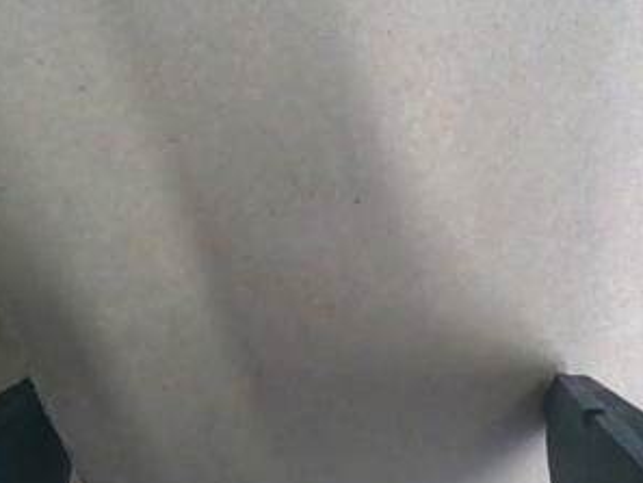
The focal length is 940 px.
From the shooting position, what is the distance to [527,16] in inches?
4.62

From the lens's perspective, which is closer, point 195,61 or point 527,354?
point 195,61

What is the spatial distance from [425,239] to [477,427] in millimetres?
35

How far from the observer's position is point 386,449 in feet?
0.446

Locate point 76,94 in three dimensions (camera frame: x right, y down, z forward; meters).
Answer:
(-0.025, -0.015, 0.099)

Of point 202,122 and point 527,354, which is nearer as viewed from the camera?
point 202,122

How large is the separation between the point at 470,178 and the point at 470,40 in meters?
0.018

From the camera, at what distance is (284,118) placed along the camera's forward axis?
10.9 centimetres

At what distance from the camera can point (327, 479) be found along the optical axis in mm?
134

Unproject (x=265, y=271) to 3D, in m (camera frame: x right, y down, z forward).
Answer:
(-0.007, 0.004, 0.116)

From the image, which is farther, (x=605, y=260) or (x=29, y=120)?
(x=605, y=260)

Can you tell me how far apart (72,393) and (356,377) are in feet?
0.125

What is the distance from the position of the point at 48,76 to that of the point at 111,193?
0.015 m

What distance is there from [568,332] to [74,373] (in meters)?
0.073

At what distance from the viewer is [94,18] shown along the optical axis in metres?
0.097

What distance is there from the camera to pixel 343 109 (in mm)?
112

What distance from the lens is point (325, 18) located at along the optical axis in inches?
4.21

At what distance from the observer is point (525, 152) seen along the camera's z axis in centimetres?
12.5

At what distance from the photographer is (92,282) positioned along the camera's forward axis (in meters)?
0.108

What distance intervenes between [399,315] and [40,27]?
0.059 metres

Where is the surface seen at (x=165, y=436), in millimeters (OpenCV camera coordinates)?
(-20, 25, 120)
